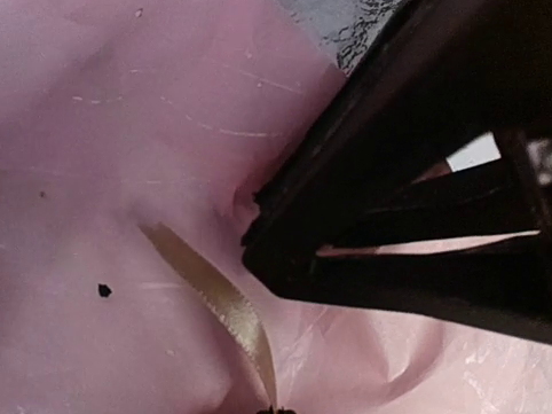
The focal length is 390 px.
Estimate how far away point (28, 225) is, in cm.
8.3
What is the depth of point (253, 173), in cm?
10.5
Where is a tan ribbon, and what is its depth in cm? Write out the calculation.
Pixel: (236, 313)
Opposite edges: (167, 227), (274, 371)
Span in the image = √((274 - 167)² + (371 - 227)²) = 179 px
Physical span ≈ 4.5 cm
Depth = focal length · physical span / span in the image = 390 · 4.5 / 179 = 9.8 cm
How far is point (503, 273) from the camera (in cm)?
6.0
